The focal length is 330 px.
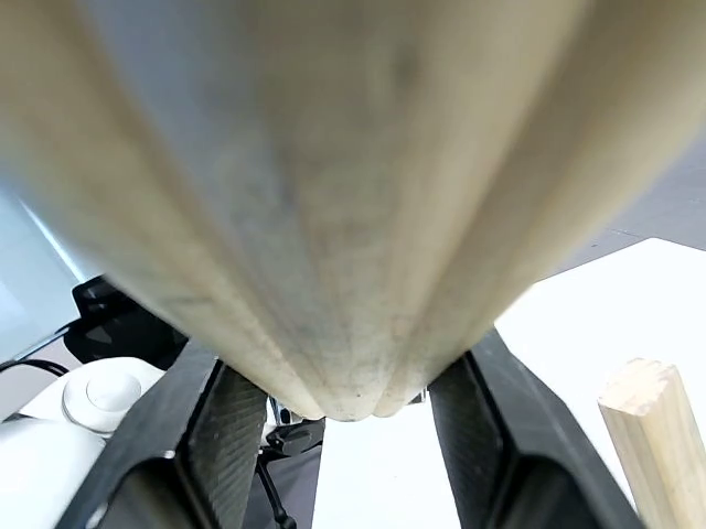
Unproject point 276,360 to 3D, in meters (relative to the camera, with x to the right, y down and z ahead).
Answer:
(-0.015, 0.015, 0.067)

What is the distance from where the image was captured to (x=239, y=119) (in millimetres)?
37

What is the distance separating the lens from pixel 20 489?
187 millimetres

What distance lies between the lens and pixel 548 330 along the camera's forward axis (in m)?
0.553

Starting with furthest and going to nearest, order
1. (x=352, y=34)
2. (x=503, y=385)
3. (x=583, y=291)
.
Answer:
(x=583, y=291) > (x=503, y=385) > (x=352, y=34)

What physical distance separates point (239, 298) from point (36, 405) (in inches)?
11.60

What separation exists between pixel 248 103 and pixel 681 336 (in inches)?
23.52

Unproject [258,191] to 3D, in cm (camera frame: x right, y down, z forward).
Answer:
(-1.1, -1.2, 4.1)

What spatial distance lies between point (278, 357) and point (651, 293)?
665mm

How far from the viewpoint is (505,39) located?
0.113 feet

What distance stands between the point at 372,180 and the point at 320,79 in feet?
0.038

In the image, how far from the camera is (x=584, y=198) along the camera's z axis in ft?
0.144

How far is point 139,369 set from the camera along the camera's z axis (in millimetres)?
301

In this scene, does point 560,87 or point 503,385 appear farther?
point 503,385

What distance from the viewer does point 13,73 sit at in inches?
1.42

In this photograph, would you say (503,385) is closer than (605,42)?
No

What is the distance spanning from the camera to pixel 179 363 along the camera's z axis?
0.067 meters

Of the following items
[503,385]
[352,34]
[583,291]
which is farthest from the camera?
[583,291]

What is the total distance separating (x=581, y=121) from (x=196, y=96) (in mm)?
42

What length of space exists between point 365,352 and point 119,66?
2.13 inches

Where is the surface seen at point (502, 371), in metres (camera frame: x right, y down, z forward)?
(0.029, 0.016, 0.063)

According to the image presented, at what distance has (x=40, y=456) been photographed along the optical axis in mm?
207

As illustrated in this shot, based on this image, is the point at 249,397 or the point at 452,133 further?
the point at 249,397
